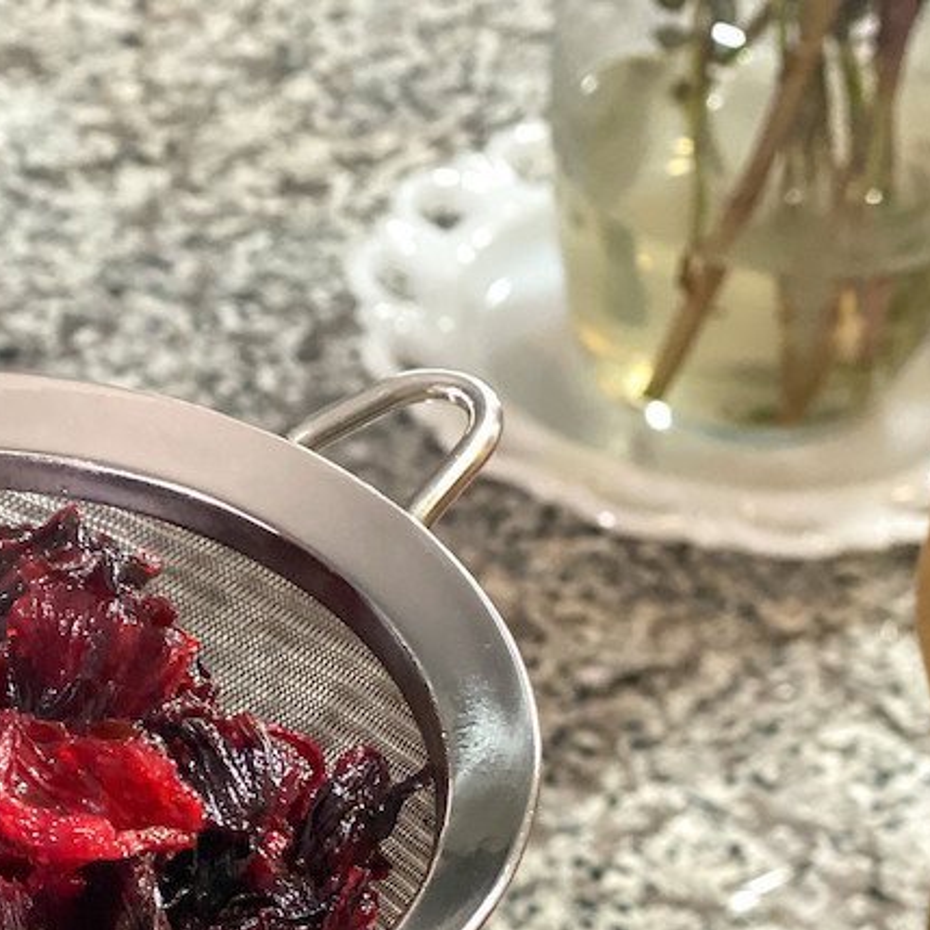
How far does the camera sit from the white saucer?
(A) 588 cm (B) 296 cm (C) 75 cm (D) 149 cm
(C) 75 cm
